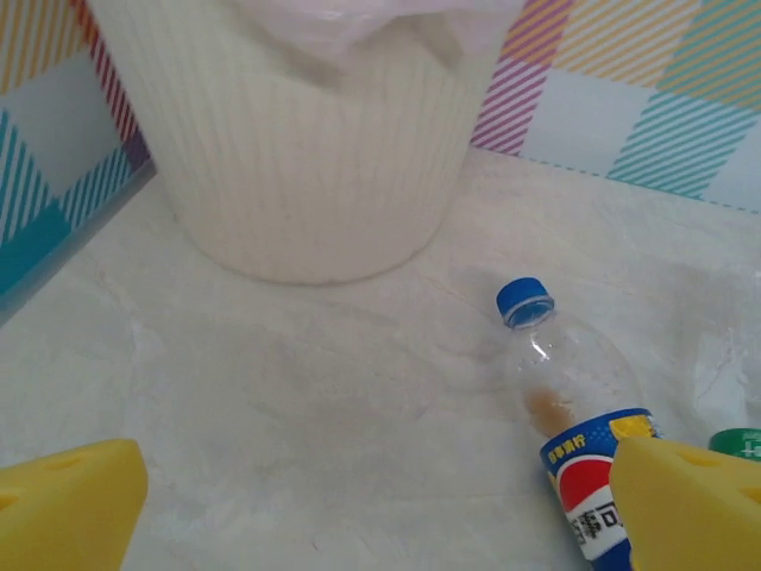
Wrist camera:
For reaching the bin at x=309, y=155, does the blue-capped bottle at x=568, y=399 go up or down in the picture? Up
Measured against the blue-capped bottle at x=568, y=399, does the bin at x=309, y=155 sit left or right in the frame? Left
